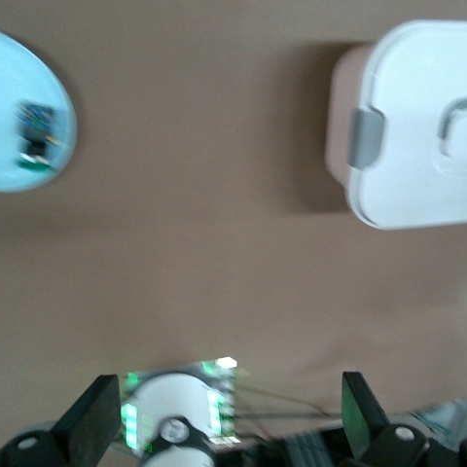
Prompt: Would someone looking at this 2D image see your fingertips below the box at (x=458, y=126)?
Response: Yes

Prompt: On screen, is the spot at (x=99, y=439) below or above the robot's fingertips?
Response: Below

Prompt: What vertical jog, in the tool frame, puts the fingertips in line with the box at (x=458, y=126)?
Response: Up by 6.7 in

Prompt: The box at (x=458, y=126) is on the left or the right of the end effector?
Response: Right

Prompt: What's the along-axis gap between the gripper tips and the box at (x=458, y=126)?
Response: 12.0 in

